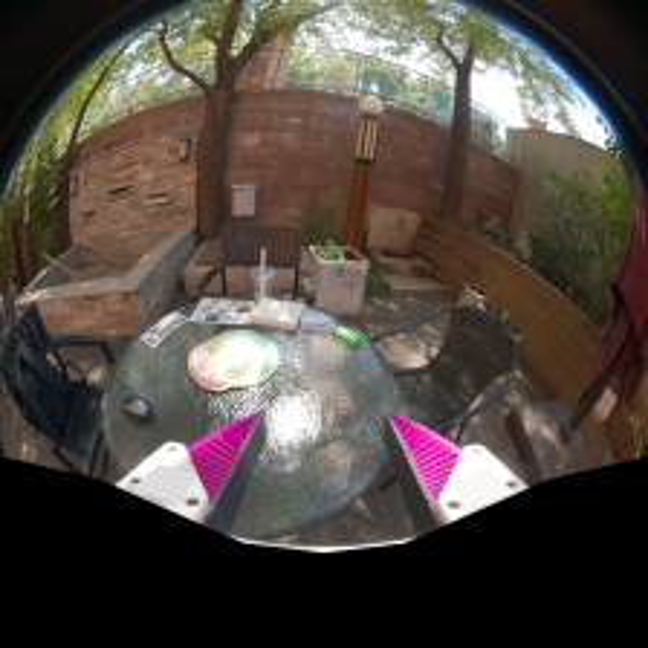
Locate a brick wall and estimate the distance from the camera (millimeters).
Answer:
(276, 160), 2882 millimeters

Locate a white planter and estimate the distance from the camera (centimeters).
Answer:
(337, 279), 206.1 centimeters

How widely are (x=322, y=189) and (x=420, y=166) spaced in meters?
1.66

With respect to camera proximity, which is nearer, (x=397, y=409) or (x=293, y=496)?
(x=293, y=496)

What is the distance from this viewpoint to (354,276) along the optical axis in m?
2.10

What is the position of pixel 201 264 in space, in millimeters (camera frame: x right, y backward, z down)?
(-1255, -2314, -595)

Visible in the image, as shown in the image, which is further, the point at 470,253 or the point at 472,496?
the point at 470,253

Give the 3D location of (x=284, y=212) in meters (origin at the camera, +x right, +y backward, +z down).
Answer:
(-0.564, -3.346, -1.577)

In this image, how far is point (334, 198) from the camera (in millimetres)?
3360

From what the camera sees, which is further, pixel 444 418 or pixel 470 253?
pixel 470 253

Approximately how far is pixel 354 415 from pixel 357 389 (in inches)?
3.23

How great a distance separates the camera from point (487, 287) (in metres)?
2.44

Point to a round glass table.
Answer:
(290, 435)

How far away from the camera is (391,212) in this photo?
346.1 cm

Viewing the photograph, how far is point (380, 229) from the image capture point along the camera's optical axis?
3.58 meters

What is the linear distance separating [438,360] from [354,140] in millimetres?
3279

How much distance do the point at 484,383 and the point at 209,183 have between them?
338.3 cm

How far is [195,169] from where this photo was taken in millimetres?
2491

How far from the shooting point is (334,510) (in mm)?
351

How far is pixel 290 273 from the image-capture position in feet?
8.16
